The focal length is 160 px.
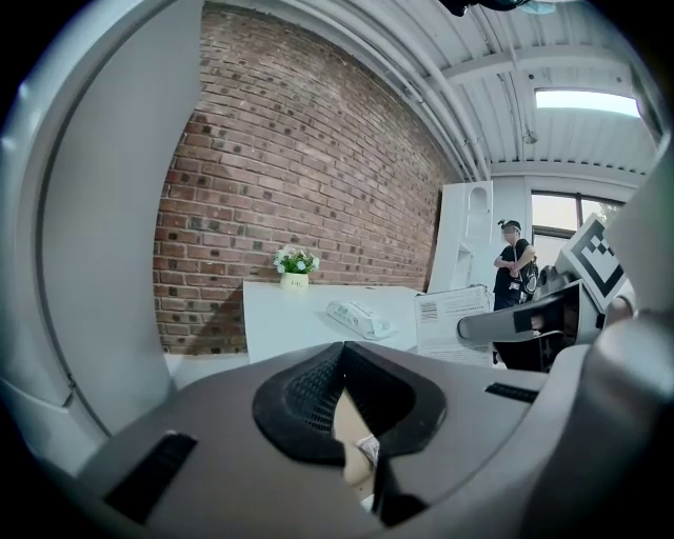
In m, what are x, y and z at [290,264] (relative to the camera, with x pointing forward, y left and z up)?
(0.636, 0.200, 0.013)

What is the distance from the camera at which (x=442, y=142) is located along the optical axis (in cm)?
149.8

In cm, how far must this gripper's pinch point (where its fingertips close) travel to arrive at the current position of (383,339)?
31.1

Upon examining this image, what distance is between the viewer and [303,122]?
64.7 cm

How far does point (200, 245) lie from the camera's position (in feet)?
1.73

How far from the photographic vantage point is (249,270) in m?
0.66

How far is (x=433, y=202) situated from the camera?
4.991 feet

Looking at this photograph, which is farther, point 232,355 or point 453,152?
point 453,152

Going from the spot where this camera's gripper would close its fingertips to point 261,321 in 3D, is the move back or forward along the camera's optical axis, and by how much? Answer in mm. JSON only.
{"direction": "forward", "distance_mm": 247}

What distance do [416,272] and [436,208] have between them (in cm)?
79.0

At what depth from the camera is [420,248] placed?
148.9 cm

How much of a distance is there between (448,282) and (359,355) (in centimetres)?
177.4

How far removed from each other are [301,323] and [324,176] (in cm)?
75.1

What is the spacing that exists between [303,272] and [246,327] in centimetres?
38.1

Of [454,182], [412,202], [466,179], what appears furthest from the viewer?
[466,179]

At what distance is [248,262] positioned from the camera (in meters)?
0.66

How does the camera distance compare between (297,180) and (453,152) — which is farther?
(453,152)

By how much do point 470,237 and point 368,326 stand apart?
64.85 inches

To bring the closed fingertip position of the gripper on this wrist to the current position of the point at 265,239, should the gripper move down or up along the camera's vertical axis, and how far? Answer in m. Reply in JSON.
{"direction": "up", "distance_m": 0.184}

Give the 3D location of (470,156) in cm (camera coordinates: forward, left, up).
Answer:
(148.7, -174.5, 148.8)

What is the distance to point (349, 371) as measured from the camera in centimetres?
9.7

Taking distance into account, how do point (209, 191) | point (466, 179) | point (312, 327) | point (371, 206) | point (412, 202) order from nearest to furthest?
point (312, 327), point (209, 191), point (371, 206), point (412, 202), point (466, 179)

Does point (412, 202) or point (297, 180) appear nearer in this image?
point (297, 180)

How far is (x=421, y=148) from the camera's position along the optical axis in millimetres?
1270

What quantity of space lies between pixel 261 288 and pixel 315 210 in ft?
1.55

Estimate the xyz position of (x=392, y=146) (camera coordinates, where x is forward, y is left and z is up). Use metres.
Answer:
(1.031, -0.417, 0.948)

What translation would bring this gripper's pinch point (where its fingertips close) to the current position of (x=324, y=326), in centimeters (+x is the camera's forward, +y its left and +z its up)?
(29.3, 4.5, -10.3)
